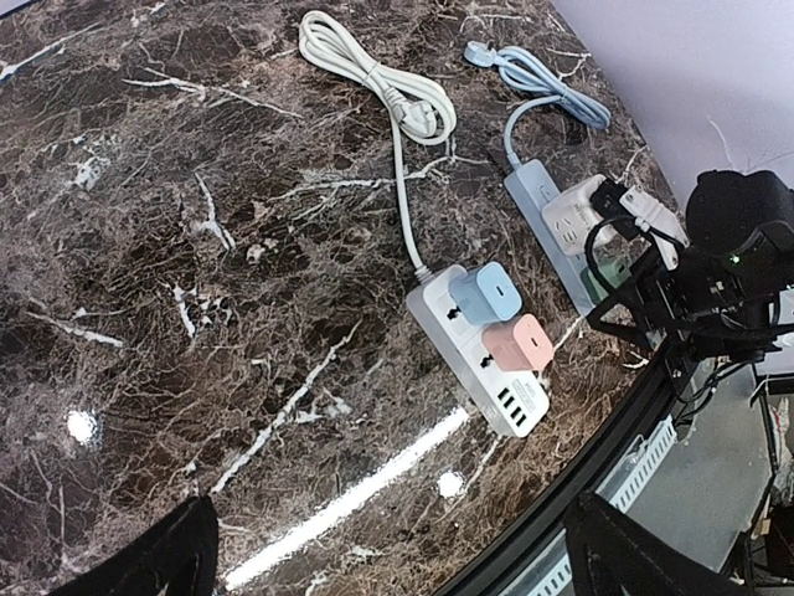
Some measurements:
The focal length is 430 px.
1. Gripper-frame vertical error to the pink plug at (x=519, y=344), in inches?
down 2.6
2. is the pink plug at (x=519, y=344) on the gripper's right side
Yep.
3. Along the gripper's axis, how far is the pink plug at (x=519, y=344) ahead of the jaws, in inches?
8.0
